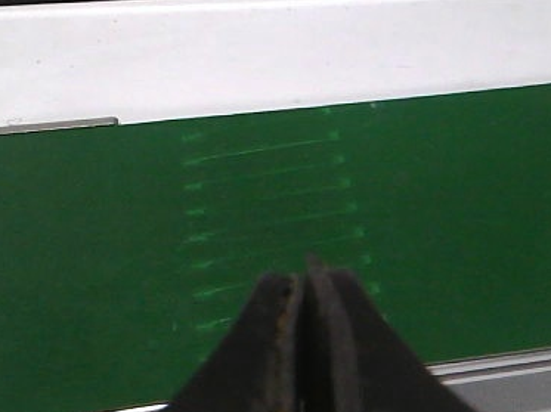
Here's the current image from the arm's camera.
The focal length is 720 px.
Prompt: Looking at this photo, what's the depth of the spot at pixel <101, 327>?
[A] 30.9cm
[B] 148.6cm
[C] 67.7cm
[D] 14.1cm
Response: [A] 30.9cm

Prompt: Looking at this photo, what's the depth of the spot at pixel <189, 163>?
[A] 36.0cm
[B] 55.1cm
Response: [A] 36.0cm

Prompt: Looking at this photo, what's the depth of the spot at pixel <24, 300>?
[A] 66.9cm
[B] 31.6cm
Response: [B] 31.6cm

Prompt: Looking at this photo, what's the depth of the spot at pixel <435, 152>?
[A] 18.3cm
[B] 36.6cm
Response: [B] 36.6cm

